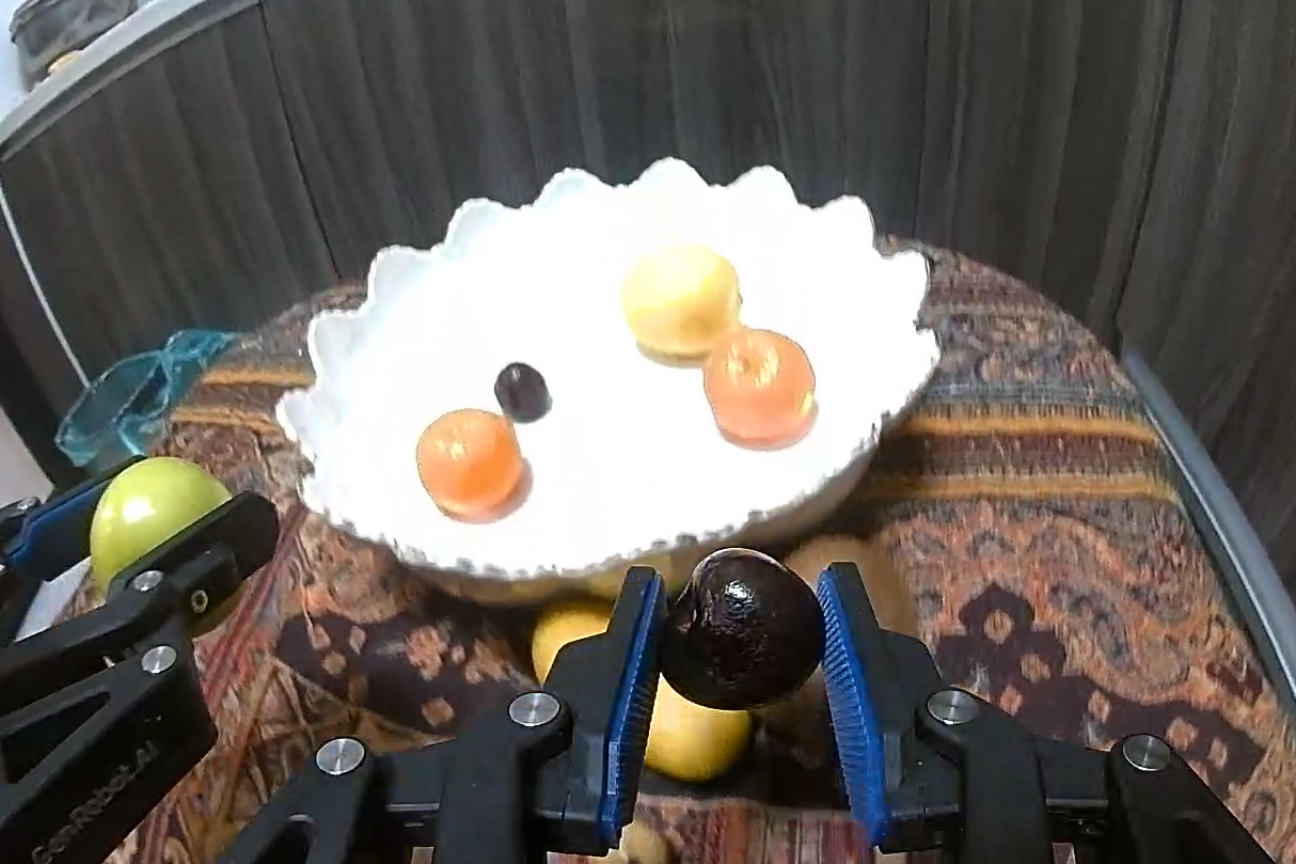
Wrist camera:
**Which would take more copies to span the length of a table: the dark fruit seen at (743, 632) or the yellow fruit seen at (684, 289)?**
The dark fruit.

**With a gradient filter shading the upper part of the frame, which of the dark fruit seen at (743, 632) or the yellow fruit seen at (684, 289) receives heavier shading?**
The yellow fruit.

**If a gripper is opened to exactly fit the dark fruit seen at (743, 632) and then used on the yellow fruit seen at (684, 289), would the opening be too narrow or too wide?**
Too narrow.

